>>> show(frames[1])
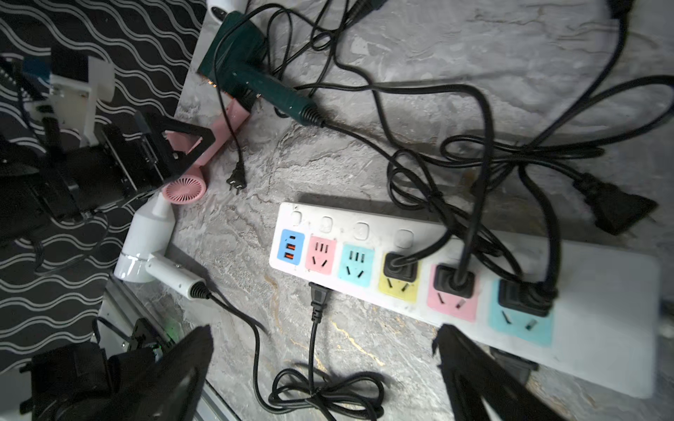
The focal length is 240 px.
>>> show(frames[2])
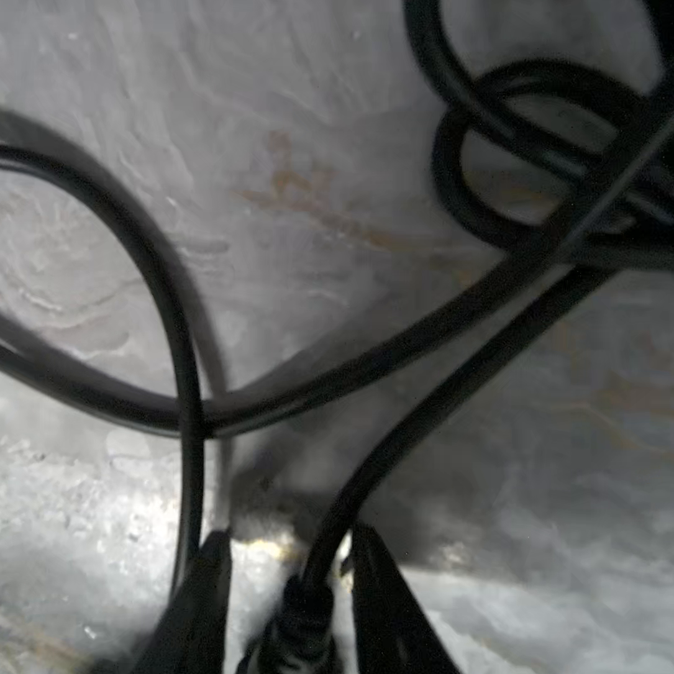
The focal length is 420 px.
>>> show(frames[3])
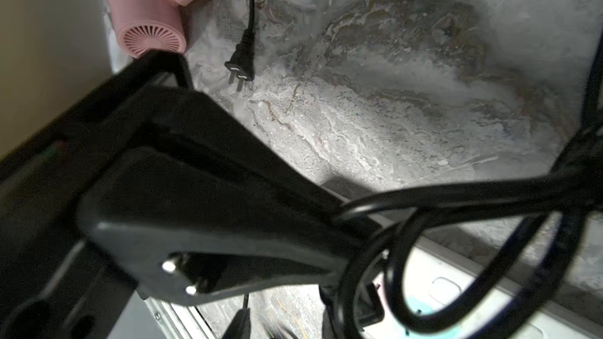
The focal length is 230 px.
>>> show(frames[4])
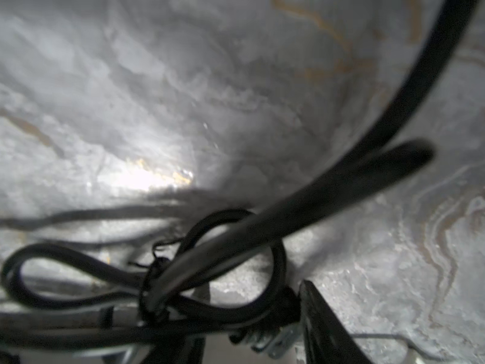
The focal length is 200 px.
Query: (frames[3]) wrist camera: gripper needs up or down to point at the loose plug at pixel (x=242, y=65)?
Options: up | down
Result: up
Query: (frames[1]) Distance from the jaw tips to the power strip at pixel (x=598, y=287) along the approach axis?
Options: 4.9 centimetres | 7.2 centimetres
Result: 4.9 centimetres
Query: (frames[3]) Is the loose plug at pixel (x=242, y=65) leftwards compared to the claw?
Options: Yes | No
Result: Yes
